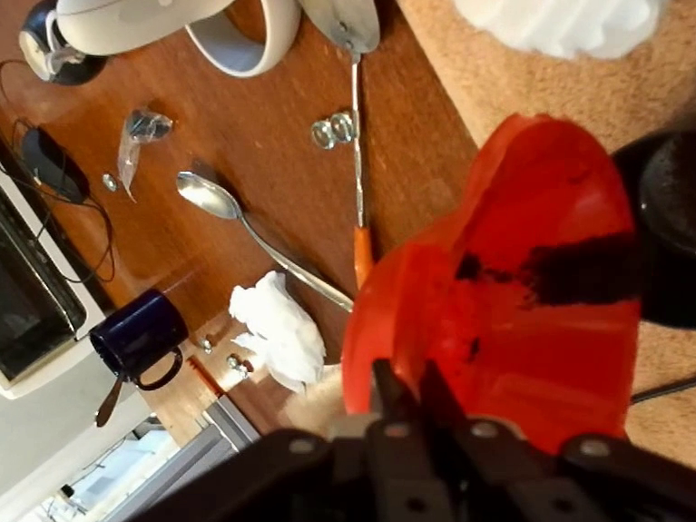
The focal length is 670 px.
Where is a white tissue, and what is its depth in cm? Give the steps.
Position in the image: (284, 339)
Endpoints: (246, 288), (307, 383)
Size in pixels = sqrt((307 - 246)^2 + (383 - 288)^2) = 113 px
True size: about 10.8 cm
Distance = focal length * true size / size in pixels = 670 * 10.8 / 113 = 64.0 cm
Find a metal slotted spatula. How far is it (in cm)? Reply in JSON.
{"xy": [344, 33], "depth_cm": 36.0}
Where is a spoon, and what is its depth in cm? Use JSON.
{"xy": [211, 198], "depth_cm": 57.3}
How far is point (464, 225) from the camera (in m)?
0.165
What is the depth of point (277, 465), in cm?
11.3
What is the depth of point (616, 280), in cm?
20.6
